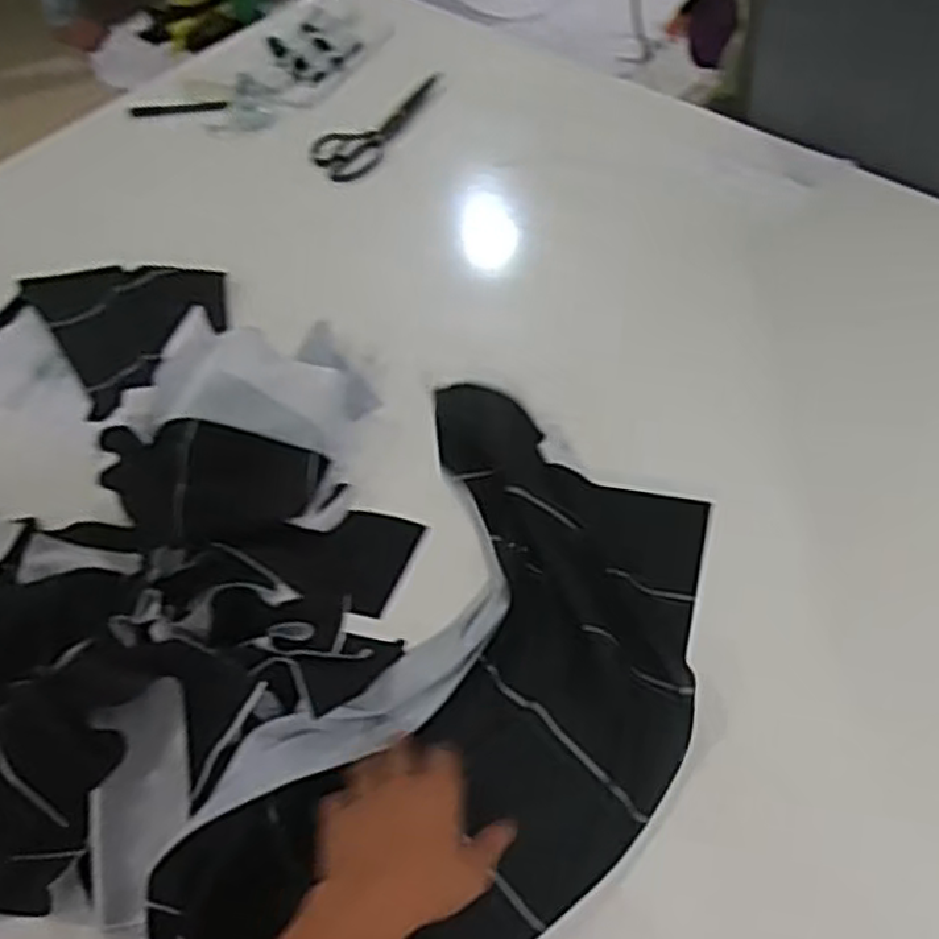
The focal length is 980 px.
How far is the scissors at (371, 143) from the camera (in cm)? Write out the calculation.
Edges: (309, 155), (439, 81)
Actual size parallel to the image plane ≈ 17.4 cm
Apparent size = sqrt((439 - 309)^2 + (155 - 81)^2) = 150 px
Distance = focal length * actual size / apparent size = 980 * 17.4 / 150 = 113.7 cm
